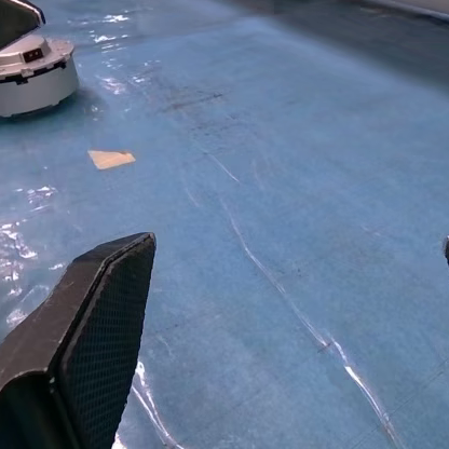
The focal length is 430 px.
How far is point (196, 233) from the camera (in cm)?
24.4
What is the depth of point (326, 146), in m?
0.32
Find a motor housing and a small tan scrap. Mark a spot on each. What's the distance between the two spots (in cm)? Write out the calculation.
Motor housing: at (8, 90), depth ≈ 32.8 cm
Small tan scrap: at (112, 158), depth ≈ 30.9 cm
Gap in the image plane ≈ 10.4 cm
Depth gap = 32.8 - 30.9 = 1.9 cm
Total distance = √(gap in the image plane² + depth gap²) = √(10.4² + 1.9²) = 10.6 cm
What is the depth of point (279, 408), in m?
0.16
